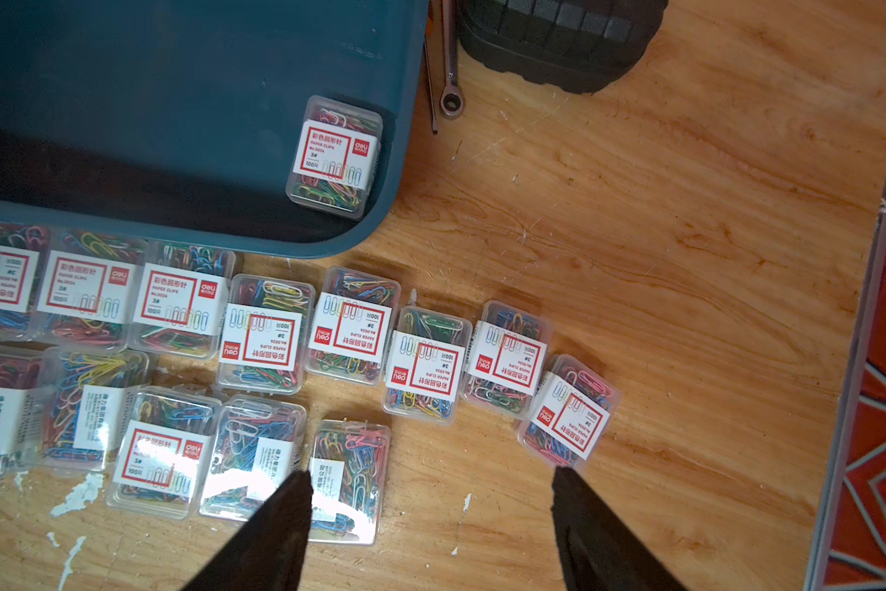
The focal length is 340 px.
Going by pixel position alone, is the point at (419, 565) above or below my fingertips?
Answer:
below
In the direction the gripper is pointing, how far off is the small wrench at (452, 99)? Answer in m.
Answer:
0.241
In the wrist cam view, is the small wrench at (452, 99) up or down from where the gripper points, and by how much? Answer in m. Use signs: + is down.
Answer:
-0.097
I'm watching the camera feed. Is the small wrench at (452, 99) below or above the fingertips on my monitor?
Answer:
above
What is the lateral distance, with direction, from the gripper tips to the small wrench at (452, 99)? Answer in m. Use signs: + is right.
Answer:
0.012
